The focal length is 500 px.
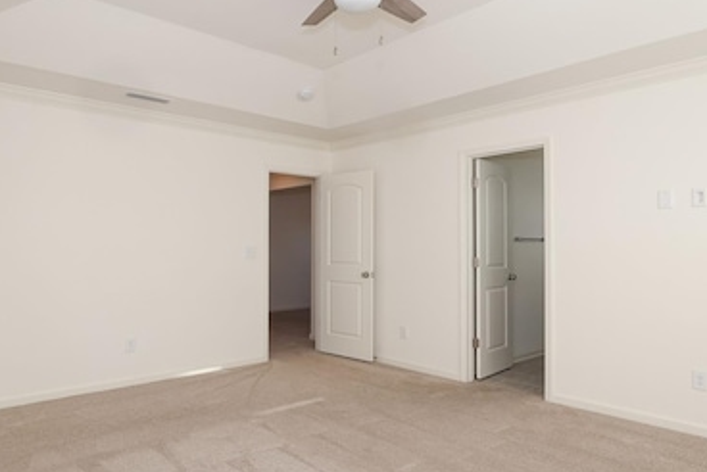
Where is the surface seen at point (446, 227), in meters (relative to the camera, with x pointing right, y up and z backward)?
(0.87, 0.09, -4.92)

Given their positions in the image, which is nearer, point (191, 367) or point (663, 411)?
point (663, 411)

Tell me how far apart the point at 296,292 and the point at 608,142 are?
7.19 metres

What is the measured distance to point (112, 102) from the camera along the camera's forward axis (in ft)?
13.9

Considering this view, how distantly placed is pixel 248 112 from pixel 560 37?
8.64 feet

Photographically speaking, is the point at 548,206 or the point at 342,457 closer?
the point at 342,457

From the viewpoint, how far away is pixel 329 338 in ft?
19.4

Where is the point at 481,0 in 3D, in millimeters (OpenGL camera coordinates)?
(859, 1622, -3512)

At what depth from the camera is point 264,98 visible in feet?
15.2

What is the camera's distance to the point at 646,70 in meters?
3.69

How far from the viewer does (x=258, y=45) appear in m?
4.20

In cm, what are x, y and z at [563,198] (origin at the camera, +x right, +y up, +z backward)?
(167, 31, -418)

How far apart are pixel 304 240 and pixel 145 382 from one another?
607 centimetres

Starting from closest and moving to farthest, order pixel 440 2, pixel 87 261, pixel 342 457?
pixel 342 457 < pixel 440 2 < pixel 87 261

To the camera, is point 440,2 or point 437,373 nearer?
point 440,2

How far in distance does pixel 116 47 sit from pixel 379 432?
3348 millimetres

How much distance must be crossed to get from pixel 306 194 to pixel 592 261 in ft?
22.0

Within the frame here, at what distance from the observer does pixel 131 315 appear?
14.4 ft

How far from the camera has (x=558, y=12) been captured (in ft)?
10.9

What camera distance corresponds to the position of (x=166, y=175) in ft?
15.2

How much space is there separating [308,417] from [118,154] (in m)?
2.79

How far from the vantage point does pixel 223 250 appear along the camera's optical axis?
507cm

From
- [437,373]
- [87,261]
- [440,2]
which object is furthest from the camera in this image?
[437,373]
